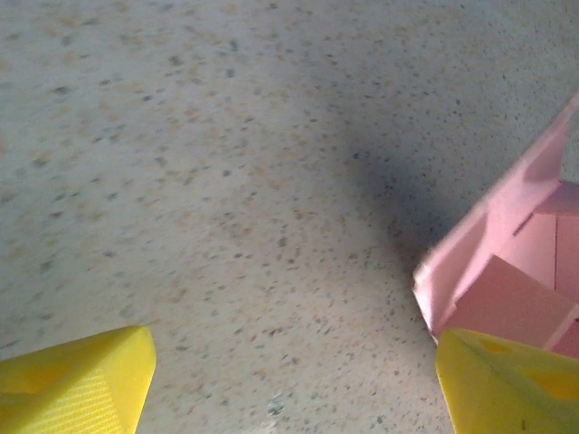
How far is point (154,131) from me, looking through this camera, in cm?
Approximately 12.5 cm.
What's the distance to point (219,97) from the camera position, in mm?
Somewhere near 139 mm.
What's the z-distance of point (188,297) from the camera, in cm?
Looks like 13.1 cm.
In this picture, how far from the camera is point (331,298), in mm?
Its depth is about 172 mm.
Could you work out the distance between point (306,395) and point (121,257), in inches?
I'd say 4.1 in.
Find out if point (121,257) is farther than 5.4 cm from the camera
Yep.
